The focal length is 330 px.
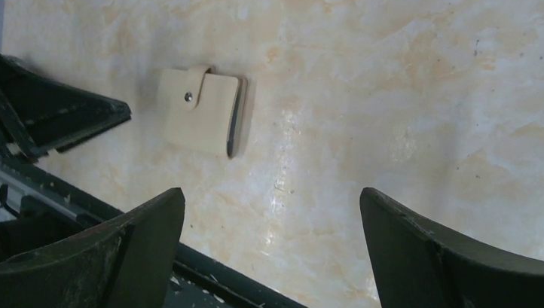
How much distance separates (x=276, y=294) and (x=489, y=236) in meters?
0.181

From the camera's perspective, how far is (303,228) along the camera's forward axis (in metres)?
0.279

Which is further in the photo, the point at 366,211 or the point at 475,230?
the point at 475,230

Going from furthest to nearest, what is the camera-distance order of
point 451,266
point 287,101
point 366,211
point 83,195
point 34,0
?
point 34,0, point 83,195, point 287,101, point 366,211, point 451,266

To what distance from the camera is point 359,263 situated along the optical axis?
0.832 ft

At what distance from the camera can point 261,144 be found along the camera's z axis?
11.77 inches

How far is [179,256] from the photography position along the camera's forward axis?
36.8 centimetres

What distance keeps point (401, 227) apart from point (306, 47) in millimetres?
206

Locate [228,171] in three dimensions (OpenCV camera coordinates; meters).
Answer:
(-0.042, 0.017, 0.320)

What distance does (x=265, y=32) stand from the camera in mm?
293

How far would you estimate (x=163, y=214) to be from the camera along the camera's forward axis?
0.121 metres

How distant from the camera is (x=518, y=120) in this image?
0.644 ft

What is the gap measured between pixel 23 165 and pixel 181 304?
0.411 metres

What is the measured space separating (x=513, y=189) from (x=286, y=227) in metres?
0.170

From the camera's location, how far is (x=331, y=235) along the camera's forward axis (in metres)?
0.265

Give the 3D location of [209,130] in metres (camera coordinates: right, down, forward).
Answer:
(-0.060, -0.022, 0.313)

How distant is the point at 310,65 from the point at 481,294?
23.3 cm

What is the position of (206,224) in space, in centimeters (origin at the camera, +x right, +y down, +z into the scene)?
(-6.8, 7.3, 33.9)

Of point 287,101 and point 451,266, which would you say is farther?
point 287,101

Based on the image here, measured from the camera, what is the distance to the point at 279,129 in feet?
0.945

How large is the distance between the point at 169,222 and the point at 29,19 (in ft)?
1.949

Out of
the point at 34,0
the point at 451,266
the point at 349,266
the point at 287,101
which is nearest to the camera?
the point at 451,266
